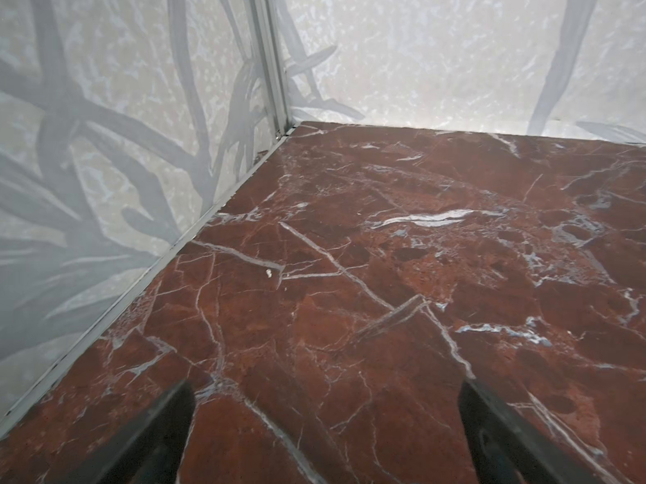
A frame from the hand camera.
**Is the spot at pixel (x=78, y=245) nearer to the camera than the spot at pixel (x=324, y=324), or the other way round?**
Closer: the spot at pixel (x=324, y=324)

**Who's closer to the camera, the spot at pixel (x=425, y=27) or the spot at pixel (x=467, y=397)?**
Should be the spot at pixel (x=467, y=397).

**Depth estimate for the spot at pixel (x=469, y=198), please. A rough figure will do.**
Roughly 277mm.

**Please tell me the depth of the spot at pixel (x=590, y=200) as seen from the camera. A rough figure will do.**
Depth: 258mm.

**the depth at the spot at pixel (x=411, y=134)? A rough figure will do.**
Estimated at 383mm.

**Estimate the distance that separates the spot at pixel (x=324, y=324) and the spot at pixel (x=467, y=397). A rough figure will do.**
They're about 117mm apart.

